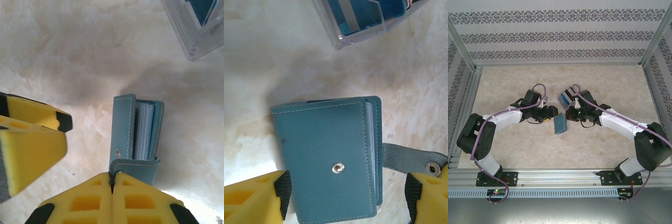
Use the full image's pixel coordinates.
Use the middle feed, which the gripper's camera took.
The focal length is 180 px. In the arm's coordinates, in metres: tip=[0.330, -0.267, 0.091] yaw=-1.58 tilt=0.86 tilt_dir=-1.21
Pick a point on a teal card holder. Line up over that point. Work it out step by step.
Teal card holder: at (326, 158)
Going straight down, the gripper lands at: (289, 150)
Error right in the picture: about 0.021 m
Error up in the picture: about -0.007 m
Picture right, in the arm's axes = (cos(yaw), sin(yaw)) = (cos(-1.58), sin(-1.58)) = (-0.009, -1.000)
Picture up, in the arm's axes = (-sin(yaw), cos(yaw)) = (1.000, -0.009)
Move = error right * picture right + error up * picture up = 0.021 * (-0.009, -1.000) + (-0.007) * (1.000, -0.009) = (-0.007, -0.021) m
New position = tip + move = (0.330, -0.267) + (-0.007, -0.021) = (0.323, -0.288) m
Length of the move = sqrt((-0.007)^2 + (-0.021)^2) = 0.022 m
Lined up already (within 0.02 m)? 0.022 >= 0.02, so no
